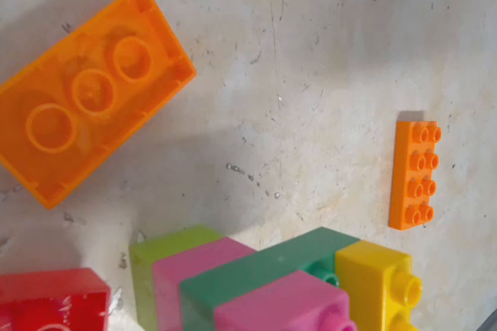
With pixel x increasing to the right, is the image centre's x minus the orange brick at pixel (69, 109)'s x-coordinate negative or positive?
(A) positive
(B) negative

(A) positive

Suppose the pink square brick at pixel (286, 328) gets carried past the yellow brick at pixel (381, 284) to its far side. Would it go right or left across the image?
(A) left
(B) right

(B) right

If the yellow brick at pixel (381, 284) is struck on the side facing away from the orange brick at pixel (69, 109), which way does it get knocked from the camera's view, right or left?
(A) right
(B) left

(B) left

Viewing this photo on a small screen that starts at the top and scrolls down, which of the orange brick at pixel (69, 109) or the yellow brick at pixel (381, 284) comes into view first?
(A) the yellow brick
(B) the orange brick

(B) the orange brick

